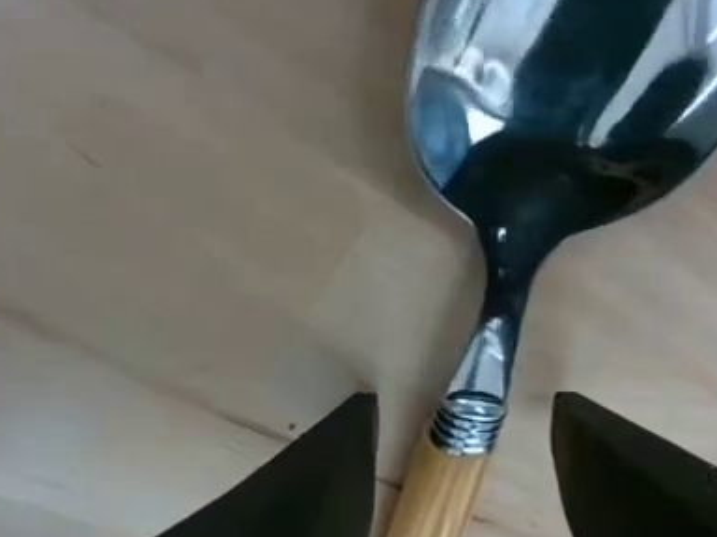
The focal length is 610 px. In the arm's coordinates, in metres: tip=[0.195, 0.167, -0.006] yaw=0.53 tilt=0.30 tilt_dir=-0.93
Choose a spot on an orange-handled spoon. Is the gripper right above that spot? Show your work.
Orange-handled spoon: pixel (484, 362)
Where the gripper would land: (479, 422)
Error right in the image ~ -0.001 m
Error up in the image ~ 0.019 m
Image right, in the arm's axes = (cos(yaw), sin(yaw)) = (cos(0.53), sin(0.53)) = (0.863, 0.506)
Image up, in the arm's axes = (-sin(yaw), cos(yaw)) = (-0.506, 0.863)
Move = error right * image right + error up * image up = -0.001 * (0.863, 0.506) + 0.019 * (-0.506, 0.863) = (-0.010, 0.016) m
Target = tip + move = (0.195, 0.167) + (-0.010, 0.016) = (0.185, 0.183) m
Distance to move = sqrt((-0.010)**2 + 0.016**2) = 0.019 m
Lined up (within 0.02 m)? 0.019 < 0.02, so yes
